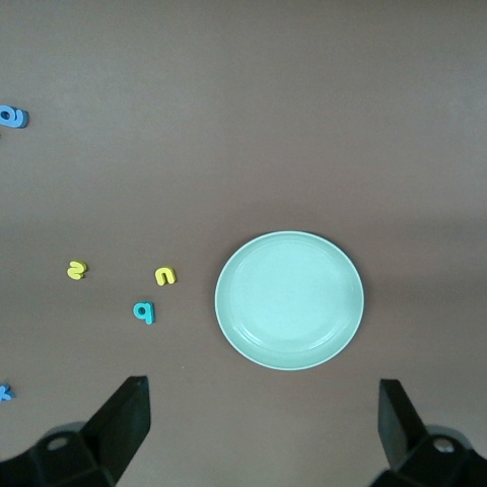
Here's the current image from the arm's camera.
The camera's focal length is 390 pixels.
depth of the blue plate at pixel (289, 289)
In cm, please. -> About 54.3 cm.
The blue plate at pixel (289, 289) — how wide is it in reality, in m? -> About 0.198 m.
